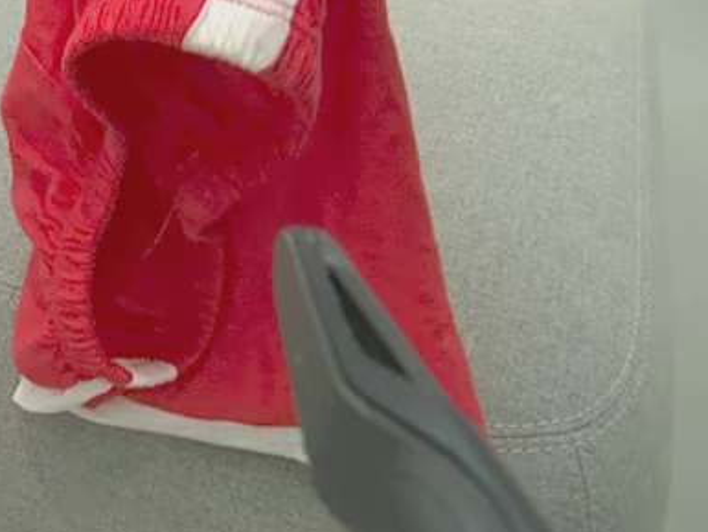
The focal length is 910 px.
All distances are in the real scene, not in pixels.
### Please determine how far apart pixel <460, 2> and pixel <252, 96> are.
43.7 centimeters

### Please determine how far apart pixel <79, 61> and pixel <342, 448> are.
15.7 centimeters

### Please determine how far apart pixel <10, 231> and pixel <194, 306> are.
13.1 centimeters

### Give me the range from the camera to pixel <405, 0>.
61.8 centimeters

### Is pixel <194, 306> more than 52 centimeters from where the picture was taken? Yes or no?
No

### Tell me how far into the scene pixel <342, 448> sits, measured from the camera.
9.1 centimeters

### Give me the range from the camera to pixel <79, 61>.
21.7 centimeters

